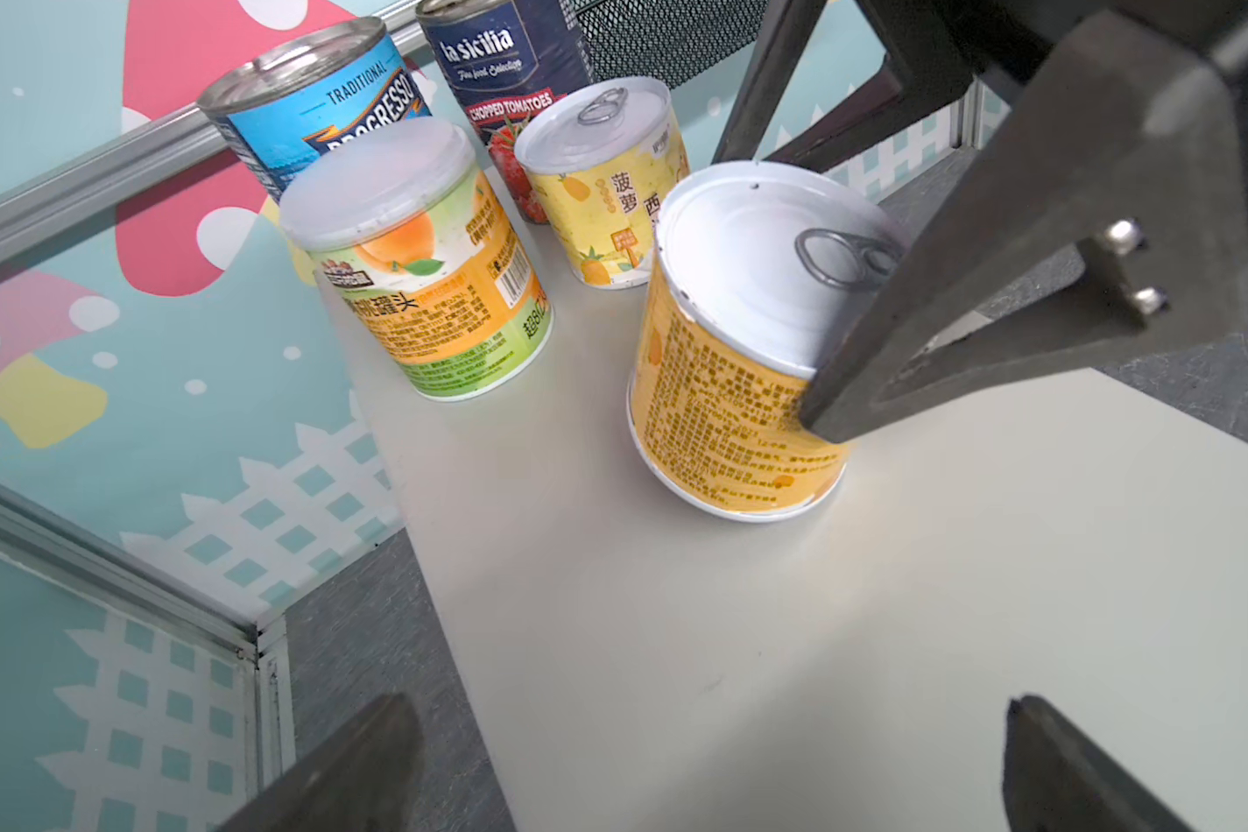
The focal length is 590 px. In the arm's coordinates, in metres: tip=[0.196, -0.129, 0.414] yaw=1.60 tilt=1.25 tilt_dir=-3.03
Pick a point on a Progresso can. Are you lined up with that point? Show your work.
Progresso can: pixel (309, 109)
Spot straight below the gripper: (766, 818)
Gap right in the image ≈ -0.154 m
Gap up in the image ≈ 0.223 m
Image right, in the arm's axes = (cos(yaw), sin(yaw)) = (cos(1.60), sin(1.60)) = (-0.029, 1.000)
Image up, in the arm's axes = (-sin(yaw), cos(yaw)) = (-1.000, -0.029)
Move = gap right × image right + gap up × image up = -0.154 × (-0.029, 1.000) + 0.223 × (-1.000, -0.029) = (-0.219, -0.160) m
New position = tip + move = (0.196, -0.129) + (-0.219, -0.160) = (-0.023, -0.289) m
Distance to move = √((-0.219)² + (-0.160)²) = 0.271 m
Lined up (within 0.02 m)? 0.271 ≥ 0.02, so no
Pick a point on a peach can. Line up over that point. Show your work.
Peach can: pixel (418, 263)
Spot straight below the gripper: (766, 818)
Gap right in the image ≈ -0.106 m
Gap up in the image ≈ 0.158 m
Image right, in the arm's axes = (cos(yaw), sin(yaw)) = (cos(1.60), sin(1.60)) = (-0.029, 1.000)
Image up, in the arm's axes = (-sin(yaw), cos(yaw)) = (-1.000, -0.029)
Move = gap right × image right + gap up × image up = -0.106 × (-0.029, 1.000) + 0.158 × (-1.000, -0.029) = (-0.155, -0.111) m
New position = tip + move = (0.196, -0.129) + (-0.155, -0.111) = (0.041, -0.240) m
Distance to move = √((-0.155)² + (-0.111)²) = 0.191 m
Lined up to begin with (within 0.02 m)? 0.191 ≥ 0.02, so no
